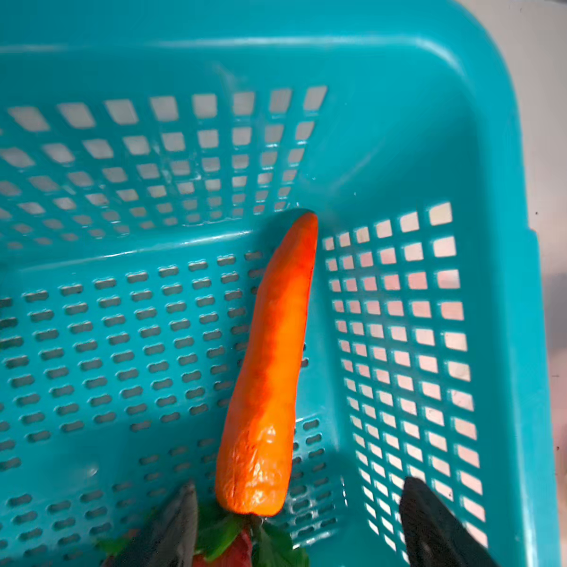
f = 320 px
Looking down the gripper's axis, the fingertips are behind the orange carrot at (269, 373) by 62 millimetres.
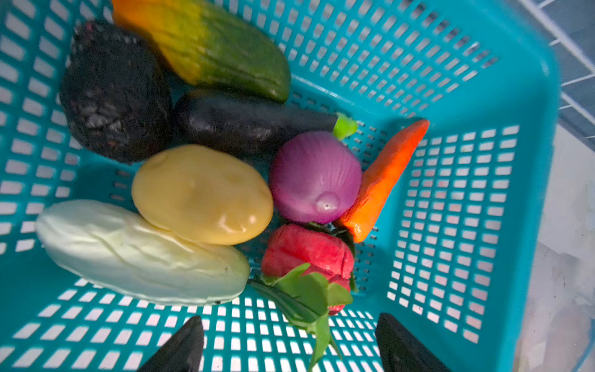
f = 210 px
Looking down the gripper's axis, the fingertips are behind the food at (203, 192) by 53 millimetres.
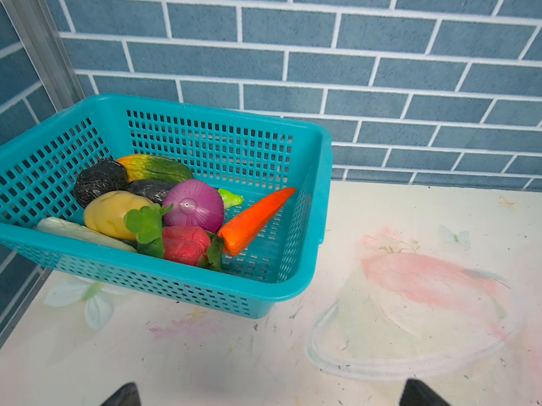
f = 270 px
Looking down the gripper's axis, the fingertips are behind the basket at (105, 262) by 115 millimetres.
